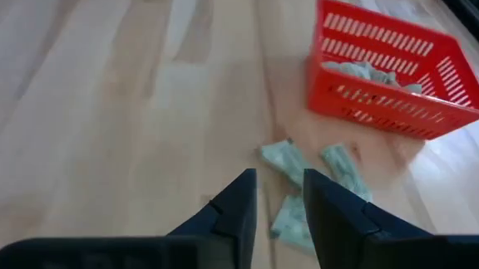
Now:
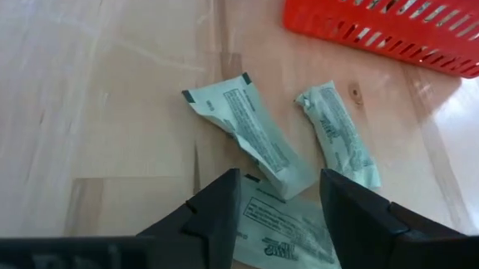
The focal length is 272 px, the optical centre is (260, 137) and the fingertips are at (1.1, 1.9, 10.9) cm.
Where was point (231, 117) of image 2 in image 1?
[284, 163]
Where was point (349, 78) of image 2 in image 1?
[352, 141]
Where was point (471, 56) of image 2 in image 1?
[425, 127]
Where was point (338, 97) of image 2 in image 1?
[345, 152]
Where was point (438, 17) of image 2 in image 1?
[400, 106]
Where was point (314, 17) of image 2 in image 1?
[327, 104]
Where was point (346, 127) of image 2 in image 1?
[351, 169]
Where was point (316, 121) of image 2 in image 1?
[333, 165]
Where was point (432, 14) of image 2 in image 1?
[396, 105]
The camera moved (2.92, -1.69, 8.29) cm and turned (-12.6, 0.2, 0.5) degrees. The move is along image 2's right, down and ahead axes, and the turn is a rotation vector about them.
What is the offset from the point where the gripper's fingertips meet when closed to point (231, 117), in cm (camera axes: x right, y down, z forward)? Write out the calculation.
In image 1: (284, 163)
Lens distortion: small
Corrected for the turn = (284, 163) rotated by (12.6, -0.2, -0.5) degrees = (283, 103)
Parallax in x = 283 - 231 = 52 px
Pixels from centre = 283 - 260 = 23 px
Depth = (focal length × move right - pixels from centre × move ahead) / parallax = (272 × 2.92 - 23 × 8.29) / 52 = (794.24 - 190.67) / 52 = 603.57 / 52 = 11.6 cm
Right of the camera = (x - centre x) × depth / focal length = (231 - 260) × 11.6 / 272 = -1.2 cm
Down from the camera = (y - centre y) × depth / focal length = (117 - 137) × 11.6 / 272 = -0.9 cm
Offset = (right, down, depth) - fingertips = (-1.2, -0.9, 11.6) - (1.1, 1.9, 10.9) = (-2.3, -2.8, 0.7) cm
Between the fingers? no
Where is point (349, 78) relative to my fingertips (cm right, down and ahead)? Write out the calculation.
In image 1: (352, 141)
Lens distortion: small
Corrected for the turn = (352, 141) rotated by (12.6, -0.2, -0.5) degrees = (353, 80)
Parallax in x = 353 - 349 = 4 px, too small to triangulate
Depth by eye ≈ 14.9 cm
Right of the camera = (x - centre x) × depth / focal length = (349 - 260) × 14.9 / 272 = 4.9 cm
Down from the camera = (y - centre y) × depth / focal length = (78 - 137) × 14.9 / 272 = -3.2 cm
Offset = (right, down, depth) - fingertips = (4.9, -3.2, 14.9) - (1.1, 1.9, 10.9) = (3.8, -5.1, 4.0) cm
Between the fingers? no
